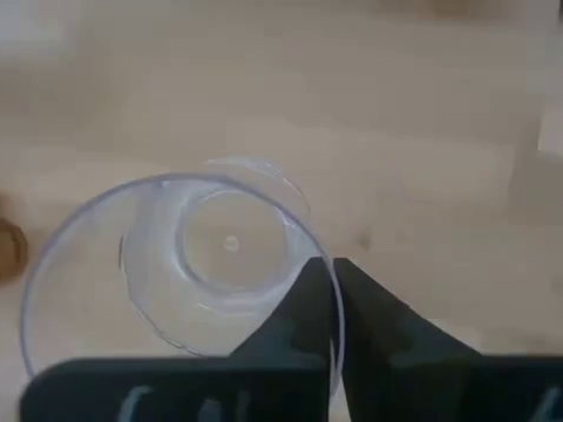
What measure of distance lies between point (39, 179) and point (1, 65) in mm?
117

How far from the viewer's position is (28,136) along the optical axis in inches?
14.43

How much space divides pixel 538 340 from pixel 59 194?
1.408 feet

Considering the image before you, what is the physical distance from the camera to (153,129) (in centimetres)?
34.2

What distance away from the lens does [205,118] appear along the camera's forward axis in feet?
1.093

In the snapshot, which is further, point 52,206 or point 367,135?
point 52,206

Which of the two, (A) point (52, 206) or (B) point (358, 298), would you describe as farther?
(A) point (52, 206)

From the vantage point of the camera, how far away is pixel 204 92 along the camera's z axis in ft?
1.093

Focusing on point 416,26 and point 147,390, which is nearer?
point 147,390

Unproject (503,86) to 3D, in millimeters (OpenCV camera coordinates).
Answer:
(174, -98, 286)

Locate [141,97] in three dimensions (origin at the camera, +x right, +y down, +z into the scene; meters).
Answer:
(-0.124, -0.101, 0.345)

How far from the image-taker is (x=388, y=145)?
0.304 metres

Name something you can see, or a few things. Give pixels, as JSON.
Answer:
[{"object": "clear glass cup", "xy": [180, 276]}]

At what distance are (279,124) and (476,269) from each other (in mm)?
198

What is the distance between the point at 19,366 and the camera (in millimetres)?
369

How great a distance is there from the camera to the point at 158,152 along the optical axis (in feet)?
1.120

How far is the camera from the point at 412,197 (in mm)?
301

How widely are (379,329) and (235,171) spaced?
273mm
